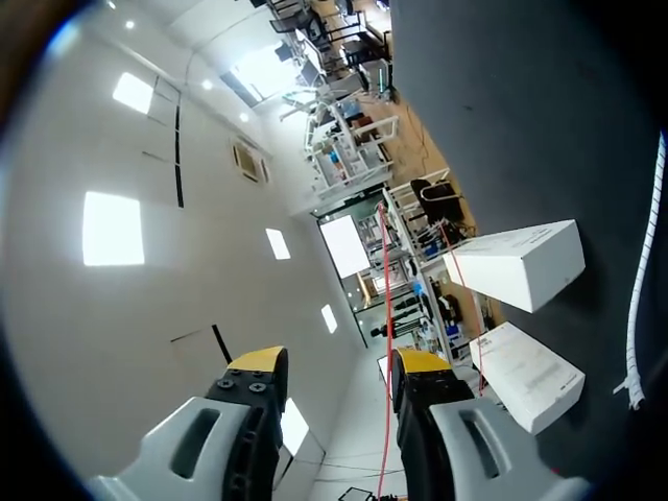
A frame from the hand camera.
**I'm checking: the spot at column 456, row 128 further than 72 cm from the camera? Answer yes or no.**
no

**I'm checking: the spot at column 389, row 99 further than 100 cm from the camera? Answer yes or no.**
yes

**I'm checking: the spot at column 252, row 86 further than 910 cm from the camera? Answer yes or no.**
no

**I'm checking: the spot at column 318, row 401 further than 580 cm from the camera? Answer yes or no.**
no

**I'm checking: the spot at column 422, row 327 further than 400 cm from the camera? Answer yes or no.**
no

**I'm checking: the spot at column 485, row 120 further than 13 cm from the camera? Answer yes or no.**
yes

